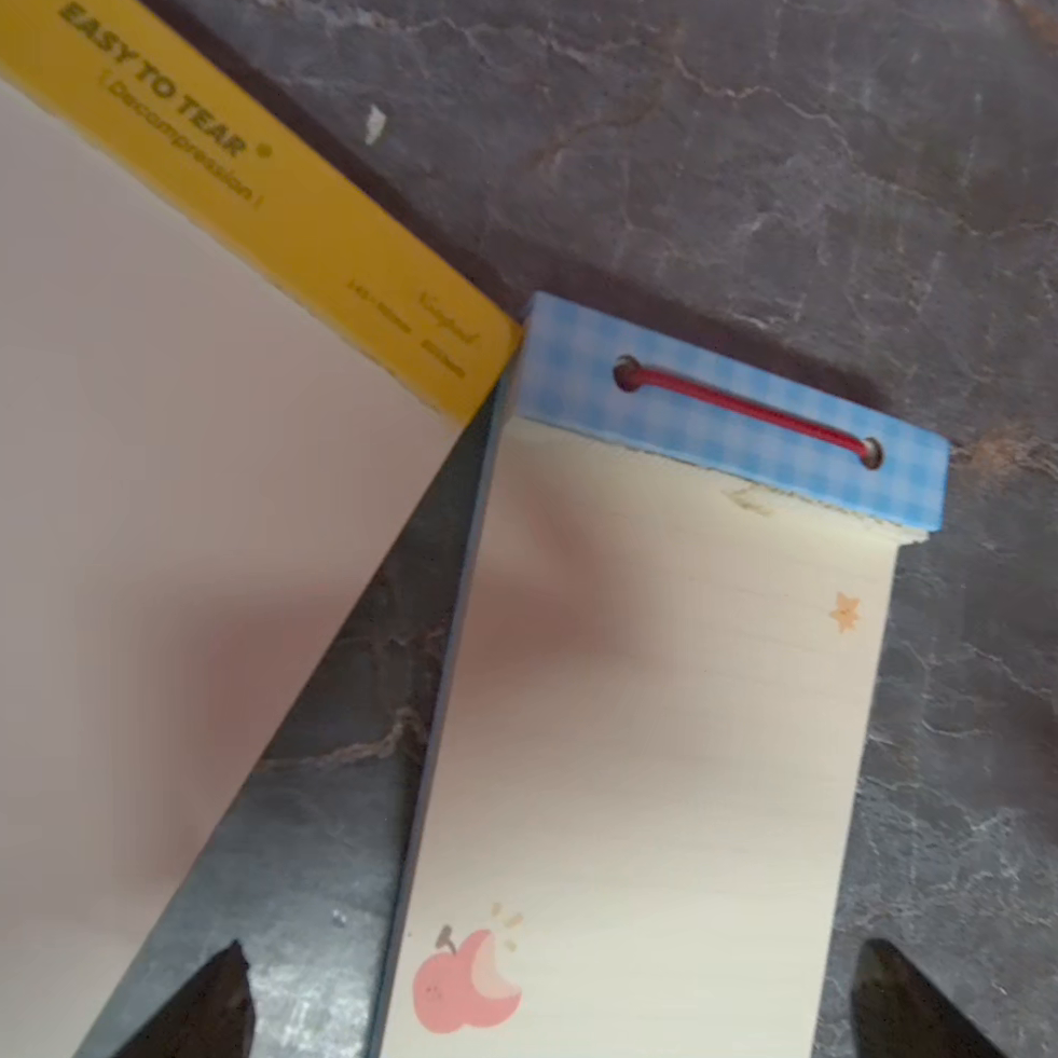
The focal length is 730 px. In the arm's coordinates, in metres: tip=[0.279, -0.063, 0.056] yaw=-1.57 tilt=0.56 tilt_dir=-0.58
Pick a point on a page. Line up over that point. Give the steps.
Page: pixel (599, 1008)
Spot straight below the gripper: (484, 869)
Gap right in the picture ≈ 0.023 m
Gap up in the picture ≈ -0.028 m
Picture right, in the arm's axes = (cos(yaw), sin(yaw)) = (cos(-1.57), sin(-1.57)) = (0.001, -1.000)
Picture up, in the arm's axes = (-sin(yaw), cos(yaw)) = (1.000, 0.001)
Move = gap right * picture right + gap up * picture up = 0.023 * (0.001, -1.000) + (-0.028) * (1.000, 0.001) = (-0.028, -0.023) m
Goal = tip + move = (0.279, -0.063) + (-0.028, -0.023) = (0.251, -0.086) m
Length of the move = sqrt((-0.028)^2 + (-0.023)^2) = 0.036 m
Lined up already (within 0.02 m)? 0.036 >= 0.02, so no
